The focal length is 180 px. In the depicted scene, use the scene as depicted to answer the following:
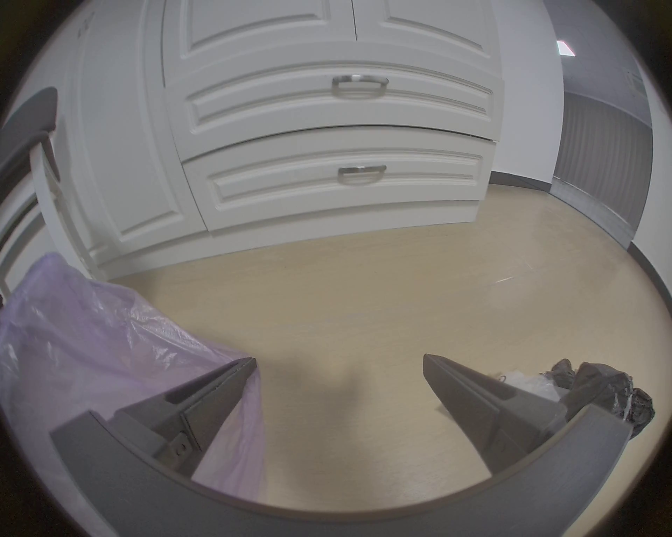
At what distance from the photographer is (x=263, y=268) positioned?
0.40 metres

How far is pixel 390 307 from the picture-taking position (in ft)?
0.96

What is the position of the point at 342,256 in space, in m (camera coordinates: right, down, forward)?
(0.015, -0.029, 0.412)

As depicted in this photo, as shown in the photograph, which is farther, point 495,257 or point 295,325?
point 495,257

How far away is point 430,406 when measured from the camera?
16.9 cm

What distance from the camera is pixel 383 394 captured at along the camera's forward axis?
18.9 cm

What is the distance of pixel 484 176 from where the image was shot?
395mm

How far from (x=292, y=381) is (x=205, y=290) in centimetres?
29.7

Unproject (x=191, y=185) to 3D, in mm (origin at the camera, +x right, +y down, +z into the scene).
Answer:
(-333, -193, 325)

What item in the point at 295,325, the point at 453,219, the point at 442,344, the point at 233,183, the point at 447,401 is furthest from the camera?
the point at 453,219

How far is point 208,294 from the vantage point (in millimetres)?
346

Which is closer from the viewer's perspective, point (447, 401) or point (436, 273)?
point (447, 401)

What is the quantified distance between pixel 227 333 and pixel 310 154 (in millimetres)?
378

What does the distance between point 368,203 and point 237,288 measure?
0.36 metres

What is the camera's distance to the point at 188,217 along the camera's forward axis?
36.9 cm

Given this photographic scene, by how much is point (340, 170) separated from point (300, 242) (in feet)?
0.68

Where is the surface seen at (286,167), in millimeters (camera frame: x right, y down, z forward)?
(-107, -217, 349)

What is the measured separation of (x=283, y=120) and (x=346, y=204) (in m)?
0.23

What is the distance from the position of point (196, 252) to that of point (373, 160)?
20.92 inches

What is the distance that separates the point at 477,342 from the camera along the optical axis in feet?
0.72

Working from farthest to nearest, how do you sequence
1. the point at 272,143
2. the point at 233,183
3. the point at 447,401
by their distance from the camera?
the point at 233,183 > the point at 272,143 > the point at 447,401

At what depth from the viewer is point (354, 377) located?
0.691 feet

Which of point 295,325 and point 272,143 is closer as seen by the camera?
point 295,325
